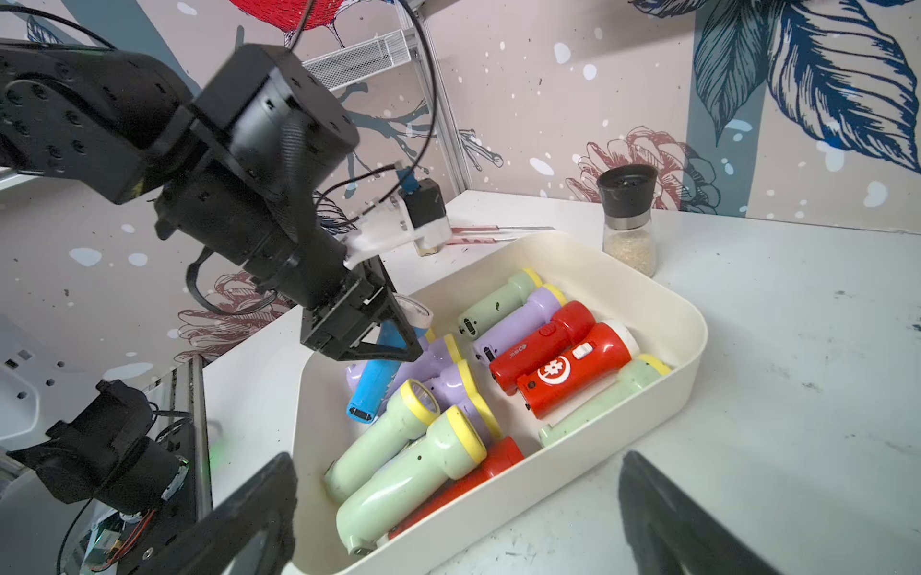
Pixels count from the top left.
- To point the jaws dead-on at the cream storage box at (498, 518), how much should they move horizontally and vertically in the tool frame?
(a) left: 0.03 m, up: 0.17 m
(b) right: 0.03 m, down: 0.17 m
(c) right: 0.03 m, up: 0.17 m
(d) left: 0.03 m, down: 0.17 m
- b
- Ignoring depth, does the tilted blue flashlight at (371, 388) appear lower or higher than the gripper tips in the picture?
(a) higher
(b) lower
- a
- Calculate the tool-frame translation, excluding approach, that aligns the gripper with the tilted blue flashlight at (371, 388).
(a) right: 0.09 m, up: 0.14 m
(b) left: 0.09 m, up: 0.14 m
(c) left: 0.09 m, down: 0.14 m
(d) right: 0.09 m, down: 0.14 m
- c
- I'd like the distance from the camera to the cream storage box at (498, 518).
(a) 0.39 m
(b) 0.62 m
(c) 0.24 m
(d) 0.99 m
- c
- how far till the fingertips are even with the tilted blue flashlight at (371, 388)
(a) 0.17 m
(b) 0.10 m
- a
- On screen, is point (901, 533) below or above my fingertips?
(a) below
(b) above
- a
